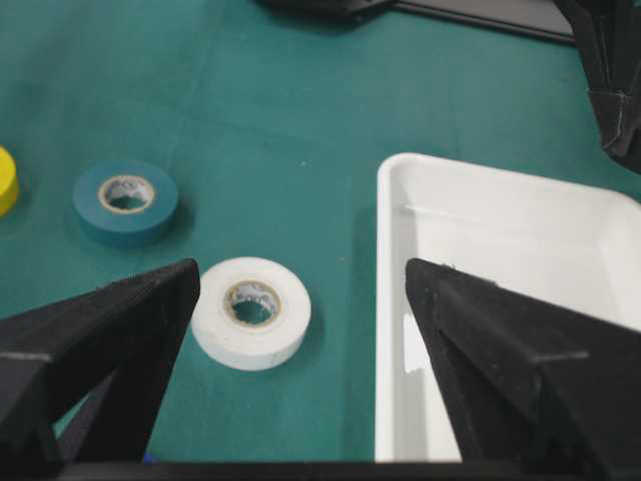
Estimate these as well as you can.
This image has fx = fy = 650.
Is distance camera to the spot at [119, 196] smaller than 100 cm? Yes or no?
yes
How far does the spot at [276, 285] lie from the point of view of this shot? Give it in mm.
It's about 421 mm away.
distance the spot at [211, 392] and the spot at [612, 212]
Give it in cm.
Roughly 34.6 cm.
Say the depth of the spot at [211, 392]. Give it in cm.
38.3 cm, roughly.
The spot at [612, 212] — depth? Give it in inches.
Maybe 20.4 in.
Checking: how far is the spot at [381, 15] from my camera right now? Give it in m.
The depth is 0.710 m.
